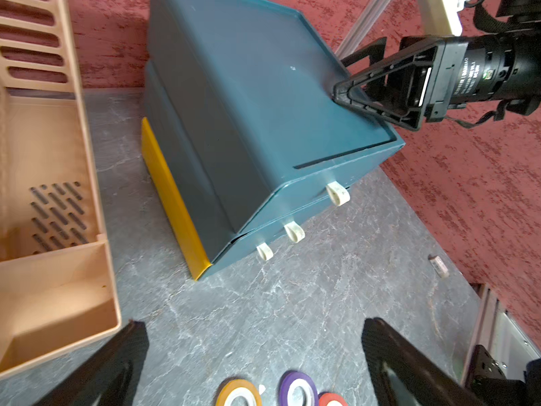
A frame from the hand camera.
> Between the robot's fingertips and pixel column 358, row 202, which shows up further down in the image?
The robot's fingertips
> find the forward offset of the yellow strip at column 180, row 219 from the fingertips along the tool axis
Around 176 millimeters
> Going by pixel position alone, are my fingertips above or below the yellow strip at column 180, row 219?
Below
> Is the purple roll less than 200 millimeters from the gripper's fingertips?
Nope
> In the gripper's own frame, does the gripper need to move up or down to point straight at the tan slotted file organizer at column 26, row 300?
Down
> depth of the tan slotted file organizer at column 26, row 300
Around 218 millimeters
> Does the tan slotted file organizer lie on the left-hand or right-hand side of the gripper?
Left
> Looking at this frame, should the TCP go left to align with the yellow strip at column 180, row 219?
Yep
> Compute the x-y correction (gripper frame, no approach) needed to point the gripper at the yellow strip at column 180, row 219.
Left by 91 millimeters / down by 55 millimeters
